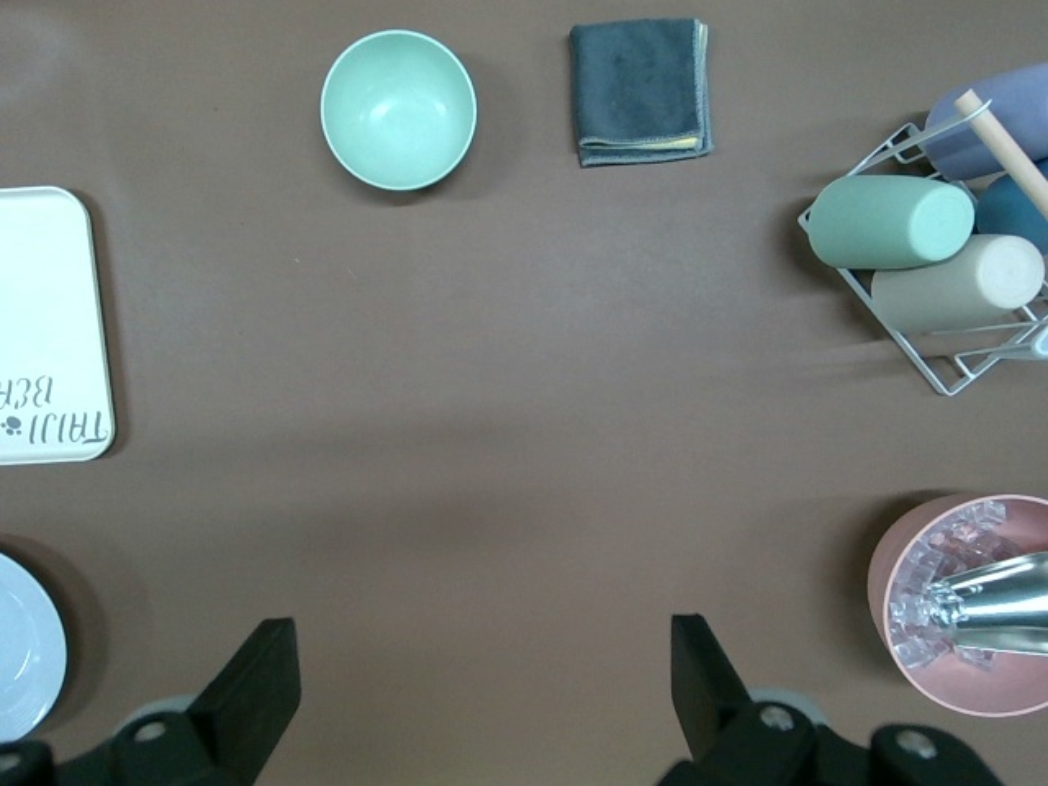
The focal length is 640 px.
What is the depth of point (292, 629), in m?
0.156
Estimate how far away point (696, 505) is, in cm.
62.5
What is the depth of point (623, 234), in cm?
60.4
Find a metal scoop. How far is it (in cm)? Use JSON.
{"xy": [968, 609], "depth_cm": 55.9}
